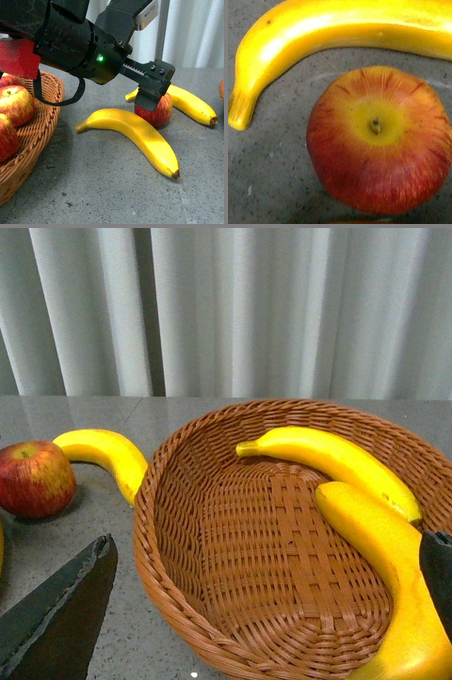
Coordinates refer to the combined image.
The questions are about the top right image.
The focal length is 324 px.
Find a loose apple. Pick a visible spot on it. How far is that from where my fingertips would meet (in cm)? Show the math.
Where the fingertips would meet: at (324, 148), depth: about 10.2 cm
Loose apple: at (379, 140), depth: about 13.8 cm
Ahead = object depth - fingertip depth = 13.8 - 10.2 = 3.6 cm
Right of the fingertips: about 2.7 cm
Down from the fingertips: about 0.4 cm
Total distance = sqrt(ahead^2 + right^2 + down^2) = sqrt(3.6^2 + 2.7^2 + 0.4^2) = 4.5 cm
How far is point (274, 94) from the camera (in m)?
0.224
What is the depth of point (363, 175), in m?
0.130
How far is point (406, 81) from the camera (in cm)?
14.5
